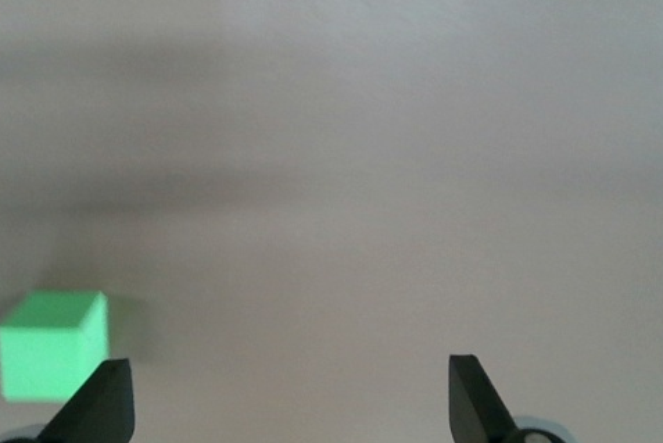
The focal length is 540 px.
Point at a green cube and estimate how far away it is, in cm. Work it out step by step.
Pixel: (53, 335)
Edges: (52, 292), (52, 400)
Size in pixels = 400 − 292 = 108 px
True size ≈ 8.4 cm
Distance = focal length × true size ÷ size in pixels = 540 × 8.4 ÷ 108 = 42.0 cm
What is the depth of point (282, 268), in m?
0.46
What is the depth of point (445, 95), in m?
0.44
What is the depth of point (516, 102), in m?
0.44
